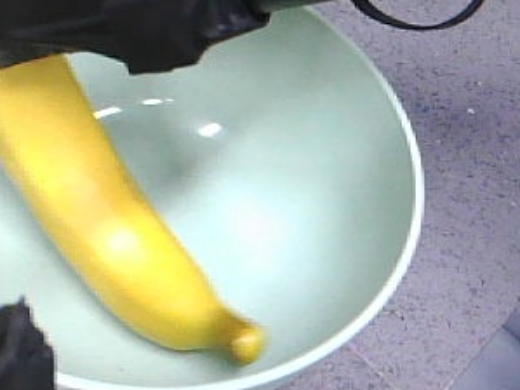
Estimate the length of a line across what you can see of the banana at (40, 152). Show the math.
True span ~ 3.5 cm
Edge pixels: (8, 174), (92, 118)
Span in pixels = sqrt((92 - 8)**2 + (174 - 118)**2) = 101 px
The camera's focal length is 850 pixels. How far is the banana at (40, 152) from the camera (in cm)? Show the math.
Depth = focal length * true span / span in pixels = 850 * 3.5 / 101 = 29.5 cm
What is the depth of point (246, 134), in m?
0.39
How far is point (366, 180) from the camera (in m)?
0.34
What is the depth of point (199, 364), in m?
0.33
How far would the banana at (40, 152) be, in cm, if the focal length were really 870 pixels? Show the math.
Depth = focal length * true span / span in pixels = 870 * 3.5 / 101 = 30.1 cm
